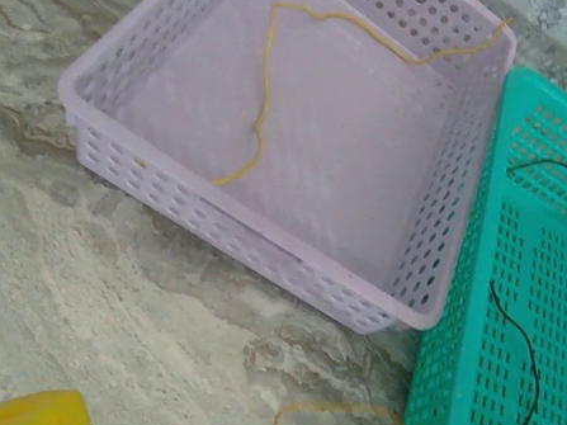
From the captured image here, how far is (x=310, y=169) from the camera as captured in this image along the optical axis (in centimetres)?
40.7

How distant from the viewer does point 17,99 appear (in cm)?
34.5

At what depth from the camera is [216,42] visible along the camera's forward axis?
42.4cm

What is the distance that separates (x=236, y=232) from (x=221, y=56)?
0.590ft

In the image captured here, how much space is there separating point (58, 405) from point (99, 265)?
24.4 cm

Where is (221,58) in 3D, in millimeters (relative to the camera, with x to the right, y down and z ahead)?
(-50, -126, 419)

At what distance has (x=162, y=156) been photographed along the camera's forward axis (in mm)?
276

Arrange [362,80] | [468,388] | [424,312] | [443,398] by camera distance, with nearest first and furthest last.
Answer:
[468,388]
[443,398]
[424,312]
[362,80]

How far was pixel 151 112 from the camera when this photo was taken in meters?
0.375

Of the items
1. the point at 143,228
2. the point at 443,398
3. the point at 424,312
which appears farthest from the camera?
the point at 143,228

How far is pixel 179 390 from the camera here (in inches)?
12.03

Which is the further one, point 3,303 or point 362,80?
point 362,80

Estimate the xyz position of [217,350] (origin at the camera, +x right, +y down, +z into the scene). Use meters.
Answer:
(-0.042, 0.090, 0.324)

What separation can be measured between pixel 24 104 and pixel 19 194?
0.066 meters

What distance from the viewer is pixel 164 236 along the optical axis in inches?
13.49

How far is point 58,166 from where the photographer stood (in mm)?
337

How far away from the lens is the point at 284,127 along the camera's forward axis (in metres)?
0.415

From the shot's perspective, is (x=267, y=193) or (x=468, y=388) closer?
(x=468, y=388)

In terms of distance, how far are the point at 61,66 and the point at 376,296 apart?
271 millimetres

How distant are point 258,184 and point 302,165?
44 millimetres

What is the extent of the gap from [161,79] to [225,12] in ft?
0.322

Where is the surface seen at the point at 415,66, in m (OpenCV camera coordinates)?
(0.137, -0.151, 0.511)

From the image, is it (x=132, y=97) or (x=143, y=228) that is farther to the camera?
(x=132, y=97)
